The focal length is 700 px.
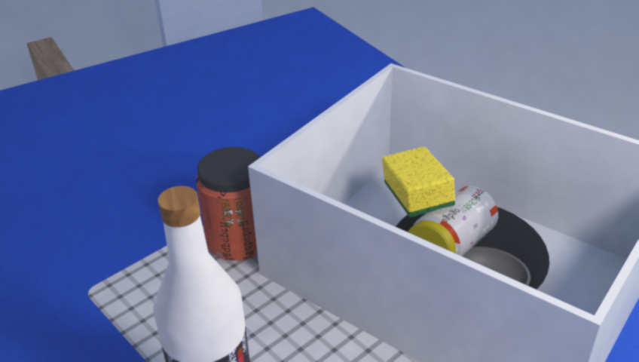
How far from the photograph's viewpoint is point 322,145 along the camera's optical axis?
35.09 inches

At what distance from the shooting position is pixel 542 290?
0.854 meters

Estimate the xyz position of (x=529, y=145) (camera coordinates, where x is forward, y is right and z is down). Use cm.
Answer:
(89.8, 26.9, -4.6)

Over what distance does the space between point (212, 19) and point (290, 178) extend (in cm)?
155.2

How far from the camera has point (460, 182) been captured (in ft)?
3.286

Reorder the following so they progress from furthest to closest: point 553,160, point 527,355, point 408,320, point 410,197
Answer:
1. point 553,160
2. point 410,197
3. point 408,320
4. point 527,355

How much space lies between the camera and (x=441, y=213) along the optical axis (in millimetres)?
815

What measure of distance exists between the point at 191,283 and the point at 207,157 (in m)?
0.336

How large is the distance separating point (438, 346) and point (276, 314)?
0.201 meters

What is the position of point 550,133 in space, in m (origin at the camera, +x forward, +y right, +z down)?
(0.870, 0.287, -0.059)

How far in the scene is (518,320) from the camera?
65.1cm

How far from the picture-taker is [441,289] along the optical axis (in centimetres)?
69.4

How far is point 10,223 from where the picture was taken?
3.241 ft

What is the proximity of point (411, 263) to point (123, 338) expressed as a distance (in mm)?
355

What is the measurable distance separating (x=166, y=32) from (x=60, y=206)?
1315 millimetres

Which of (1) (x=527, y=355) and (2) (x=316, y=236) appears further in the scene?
(2) (x=316, y=236)

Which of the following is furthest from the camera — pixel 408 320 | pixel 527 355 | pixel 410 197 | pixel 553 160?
pixel 553 160

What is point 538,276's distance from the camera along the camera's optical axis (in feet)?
2.772

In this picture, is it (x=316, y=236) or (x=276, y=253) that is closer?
(x=316, y=236)

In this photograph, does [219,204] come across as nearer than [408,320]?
No

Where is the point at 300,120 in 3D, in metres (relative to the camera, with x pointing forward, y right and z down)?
(1.186, -0.033, -0.103)

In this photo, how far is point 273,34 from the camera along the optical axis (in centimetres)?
145.6

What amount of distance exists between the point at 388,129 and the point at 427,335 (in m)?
0.372
